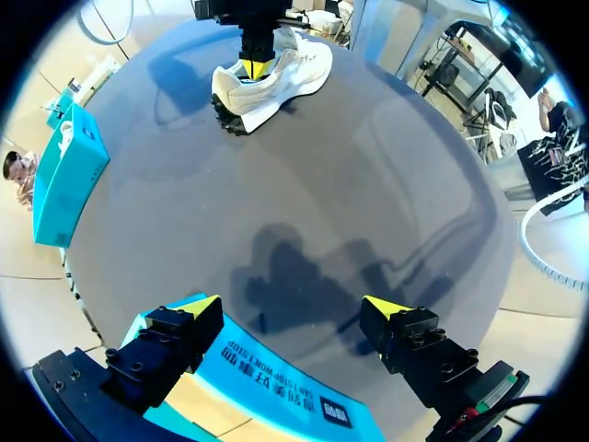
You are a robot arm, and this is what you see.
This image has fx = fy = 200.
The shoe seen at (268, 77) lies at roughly 223 mm from the camera.
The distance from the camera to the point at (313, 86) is 302 mm.
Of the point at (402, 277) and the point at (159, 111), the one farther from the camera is the point at (159, 111).
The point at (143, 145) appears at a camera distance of 301 mm.
